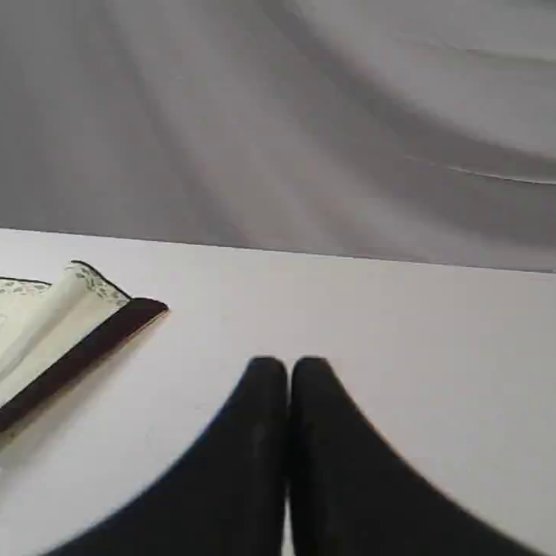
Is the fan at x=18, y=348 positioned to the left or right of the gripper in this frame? Left!
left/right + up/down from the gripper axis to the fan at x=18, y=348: It's 181 mm left and 163 mm down in the gripper's frame.
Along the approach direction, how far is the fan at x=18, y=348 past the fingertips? Roughly 326 mm ahead of the tips.
